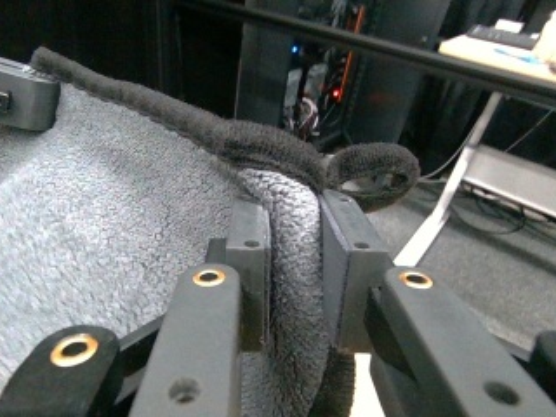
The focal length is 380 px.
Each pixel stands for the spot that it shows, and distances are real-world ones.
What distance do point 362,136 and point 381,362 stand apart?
1705mm

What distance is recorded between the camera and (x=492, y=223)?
165.9 centimetres

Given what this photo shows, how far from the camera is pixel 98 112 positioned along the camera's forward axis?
161 millimetres

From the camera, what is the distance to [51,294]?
12.2cm

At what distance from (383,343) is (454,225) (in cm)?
170.4

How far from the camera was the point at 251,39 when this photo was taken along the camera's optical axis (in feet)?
4.244

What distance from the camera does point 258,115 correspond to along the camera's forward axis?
57.84 inches

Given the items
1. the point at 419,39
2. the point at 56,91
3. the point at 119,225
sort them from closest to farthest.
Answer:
the point at 119,225
the point at 56,91
the point at 419,39

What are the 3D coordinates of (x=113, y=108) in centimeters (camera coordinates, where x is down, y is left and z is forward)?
(-4.2, 7.0, 15.6)

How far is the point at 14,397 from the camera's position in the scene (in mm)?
45

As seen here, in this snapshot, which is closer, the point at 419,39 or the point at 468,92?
the point at 419,39

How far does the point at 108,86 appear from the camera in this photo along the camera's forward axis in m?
0.156

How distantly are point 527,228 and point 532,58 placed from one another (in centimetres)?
99.2

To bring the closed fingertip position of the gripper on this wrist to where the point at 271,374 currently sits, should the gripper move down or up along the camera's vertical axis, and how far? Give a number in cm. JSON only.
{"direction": "down", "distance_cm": 3.1}

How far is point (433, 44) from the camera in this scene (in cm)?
124.3

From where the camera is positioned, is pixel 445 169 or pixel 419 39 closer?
pixel 419 39

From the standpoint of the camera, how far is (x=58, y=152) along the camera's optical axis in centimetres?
16.4

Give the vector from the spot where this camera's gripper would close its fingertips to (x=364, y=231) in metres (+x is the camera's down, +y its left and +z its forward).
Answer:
(-0.001, -0.015, -0.032)

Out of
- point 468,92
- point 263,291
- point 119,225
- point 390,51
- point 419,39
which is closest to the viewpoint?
point 263,291

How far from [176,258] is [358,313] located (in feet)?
0.200

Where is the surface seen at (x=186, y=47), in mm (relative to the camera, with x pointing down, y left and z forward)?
(-600, 341, 1388)

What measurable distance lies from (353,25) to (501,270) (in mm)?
1206

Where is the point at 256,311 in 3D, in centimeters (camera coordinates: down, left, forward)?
(2.1, 0.4, 7.6)

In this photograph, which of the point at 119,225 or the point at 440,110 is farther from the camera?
the point at 440,110

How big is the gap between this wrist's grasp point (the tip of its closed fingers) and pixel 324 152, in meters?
1.824

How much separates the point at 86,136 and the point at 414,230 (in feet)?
5.043

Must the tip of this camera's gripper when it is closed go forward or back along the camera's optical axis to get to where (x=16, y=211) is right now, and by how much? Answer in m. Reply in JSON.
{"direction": "forward", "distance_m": 0.036}
